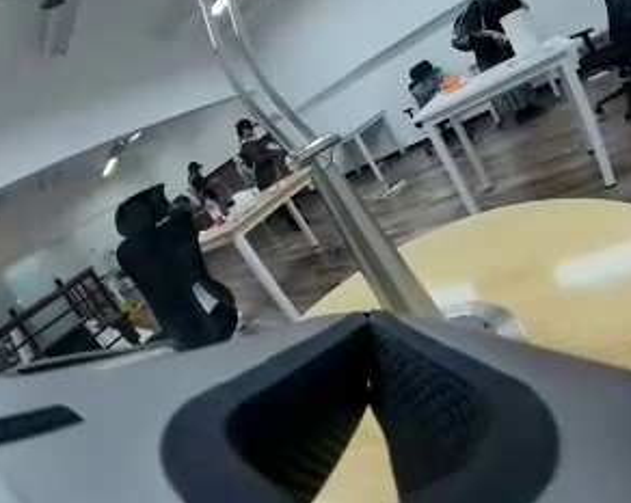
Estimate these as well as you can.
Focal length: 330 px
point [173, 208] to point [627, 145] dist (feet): 9
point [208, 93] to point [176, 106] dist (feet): 2
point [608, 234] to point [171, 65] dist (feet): 18
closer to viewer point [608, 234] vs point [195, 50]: point [608, 234]
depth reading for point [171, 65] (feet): 14
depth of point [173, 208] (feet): 5
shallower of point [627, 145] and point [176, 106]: point [627, 145]
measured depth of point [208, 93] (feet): 15
